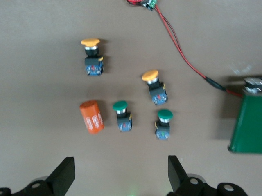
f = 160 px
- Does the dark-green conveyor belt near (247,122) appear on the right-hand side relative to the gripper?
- yes
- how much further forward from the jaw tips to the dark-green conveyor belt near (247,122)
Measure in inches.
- 6.7 in or so.
